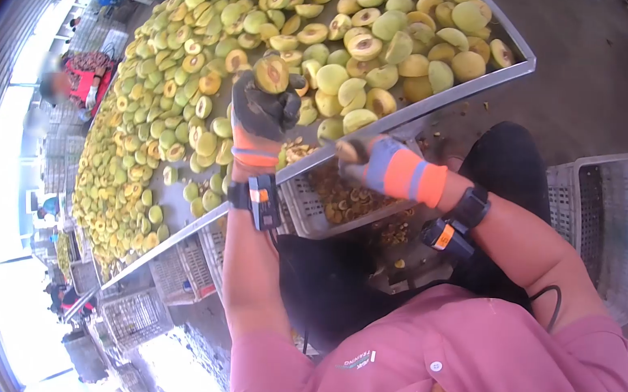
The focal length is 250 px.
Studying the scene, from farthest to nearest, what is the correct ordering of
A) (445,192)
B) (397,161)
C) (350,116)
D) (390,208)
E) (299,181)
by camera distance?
(299,181), (390,208), (350,116), (397,161), (445,192)

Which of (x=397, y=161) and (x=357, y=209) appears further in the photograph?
(x=357, y=209)

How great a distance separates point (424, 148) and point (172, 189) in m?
0.830

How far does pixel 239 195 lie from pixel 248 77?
0.159 metres

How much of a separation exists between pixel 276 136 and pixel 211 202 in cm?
32.5

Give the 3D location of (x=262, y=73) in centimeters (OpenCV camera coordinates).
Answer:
(-7.1, -16.2, 29.7)

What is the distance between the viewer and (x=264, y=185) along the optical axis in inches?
11.51

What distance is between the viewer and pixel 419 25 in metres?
0.319

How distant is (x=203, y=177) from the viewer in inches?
24.85

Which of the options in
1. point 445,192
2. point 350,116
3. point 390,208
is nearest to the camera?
point 445,192

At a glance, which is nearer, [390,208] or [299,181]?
[390,208]

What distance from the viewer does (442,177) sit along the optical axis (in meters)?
0.260

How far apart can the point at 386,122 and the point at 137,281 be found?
2311 mm

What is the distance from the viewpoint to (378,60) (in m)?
0.398

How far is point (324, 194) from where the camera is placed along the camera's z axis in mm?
805

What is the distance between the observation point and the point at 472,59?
29.5cm

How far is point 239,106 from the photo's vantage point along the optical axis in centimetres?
29.8

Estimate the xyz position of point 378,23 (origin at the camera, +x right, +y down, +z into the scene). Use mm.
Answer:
(104, -306, 352)

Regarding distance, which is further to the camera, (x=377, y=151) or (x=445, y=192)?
(x=377, y=151)

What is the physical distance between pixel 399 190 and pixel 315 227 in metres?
0.430

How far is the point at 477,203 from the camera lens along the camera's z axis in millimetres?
238

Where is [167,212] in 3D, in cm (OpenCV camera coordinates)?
(-49.3, 4.9, 73.1)

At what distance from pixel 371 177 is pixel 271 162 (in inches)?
5.33
